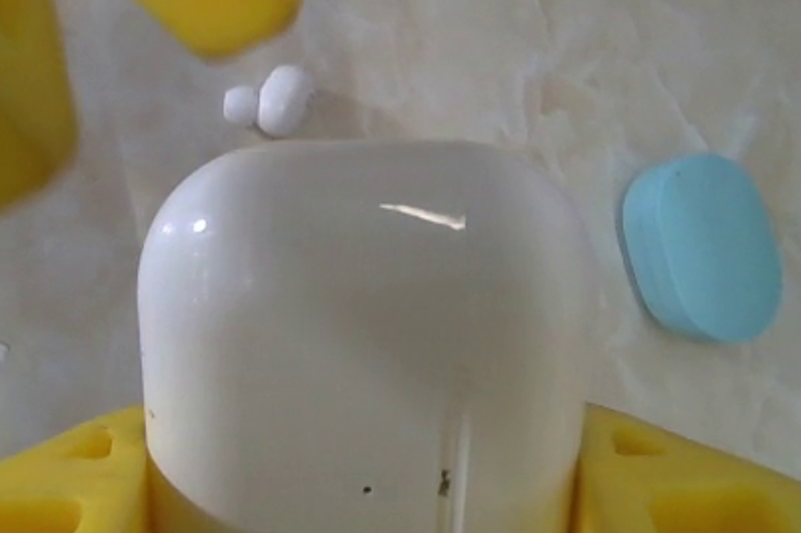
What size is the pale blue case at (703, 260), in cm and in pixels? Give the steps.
Actual size ≈ 5.8 cm
Endpoints: (670, 159), (731, 341)
Apparent size = √((731 − 670)² + (341 − 159)²) = 192 px
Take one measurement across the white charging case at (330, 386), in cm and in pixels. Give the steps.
Actual size ≈ 4.1 cm
Endpoints: (144, 386), (586, 386)
Apparent size = 586 − 144 = 442 px
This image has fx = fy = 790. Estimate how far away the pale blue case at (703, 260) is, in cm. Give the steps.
Depth = focal length × actual size ÷ apparent size = 790 × 5.8 ÷ 192 = 23.9 cm
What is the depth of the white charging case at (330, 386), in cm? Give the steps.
Depth = focal length × actual size ÷ apparent size = 790 × 4.1 ÷ 442 = 7.3 cm
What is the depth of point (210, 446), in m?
0.071
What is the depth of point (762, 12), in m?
0.291
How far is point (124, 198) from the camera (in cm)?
22.1
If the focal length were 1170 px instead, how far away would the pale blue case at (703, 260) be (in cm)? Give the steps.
Depth = focal length × actual size ÷ apparent size = 1170 × 5.8 ÷ 192 = 35.3 cm
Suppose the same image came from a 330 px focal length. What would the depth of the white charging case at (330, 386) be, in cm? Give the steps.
Depth = focal length × actual size ÷ apparent size = 330 × 4.1 ÷ 442 = 3.1 cm
